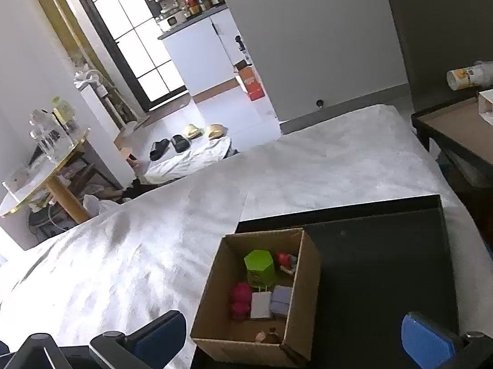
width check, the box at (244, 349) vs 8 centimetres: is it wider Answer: yes
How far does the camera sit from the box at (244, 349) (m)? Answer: 0.432 metres
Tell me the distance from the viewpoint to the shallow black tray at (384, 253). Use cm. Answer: 54.6 centimetres
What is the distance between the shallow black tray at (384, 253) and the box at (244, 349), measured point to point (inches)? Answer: 10.9 inches
